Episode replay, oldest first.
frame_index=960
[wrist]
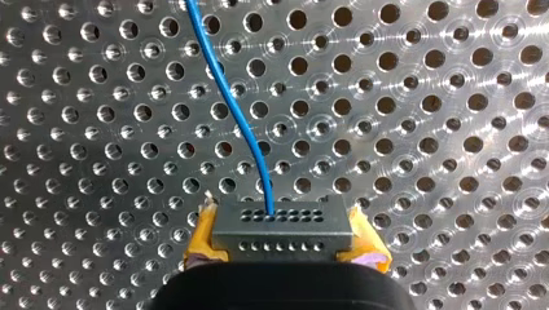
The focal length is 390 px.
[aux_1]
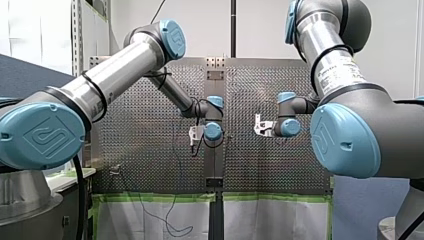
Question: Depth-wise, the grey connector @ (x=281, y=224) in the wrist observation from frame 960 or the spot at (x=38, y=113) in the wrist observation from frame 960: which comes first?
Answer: It looks like the grey connector @ (x=281, y=224) in the wrist observation from frame 960 is nearer.

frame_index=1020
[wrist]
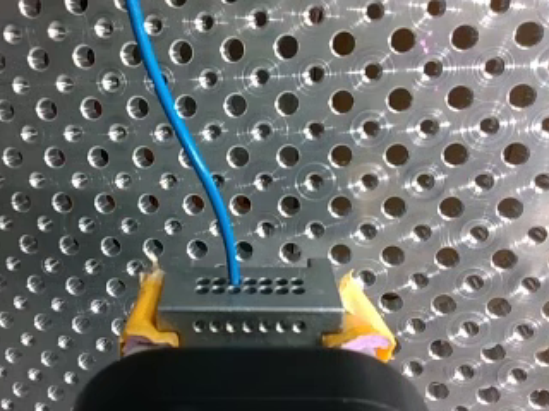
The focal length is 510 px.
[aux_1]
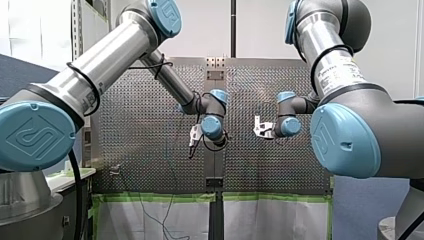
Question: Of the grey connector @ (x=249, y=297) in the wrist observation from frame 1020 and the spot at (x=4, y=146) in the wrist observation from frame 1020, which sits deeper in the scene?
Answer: The spot at (x=4, y=146) in the wrist observation from frame 1020 is further away.

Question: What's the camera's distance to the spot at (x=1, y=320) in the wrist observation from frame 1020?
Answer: Approximately 24.6 centimeters.

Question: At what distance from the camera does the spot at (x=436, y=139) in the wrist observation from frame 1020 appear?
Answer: The spot at (x=436, y=139) in the wrist observation from frame 1020 sits about 19.2 centimeters away.

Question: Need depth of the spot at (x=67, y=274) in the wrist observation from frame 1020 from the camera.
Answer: Depth: 23.2 centimeters.

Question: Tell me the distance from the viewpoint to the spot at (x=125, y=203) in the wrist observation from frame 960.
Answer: 21.8 centimeters or so.

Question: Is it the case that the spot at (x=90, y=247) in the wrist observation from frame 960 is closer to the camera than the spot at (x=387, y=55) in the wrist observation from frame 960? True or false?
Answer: false

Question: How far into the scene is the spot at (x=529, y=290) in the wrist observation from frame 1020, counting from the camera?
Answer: Roughly 20.3 centimeters.

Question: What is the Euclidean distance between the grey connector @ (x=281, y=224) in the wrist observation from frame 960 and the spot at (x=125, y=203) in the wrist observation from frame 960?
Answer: Estimated: 12.6 centimeters.

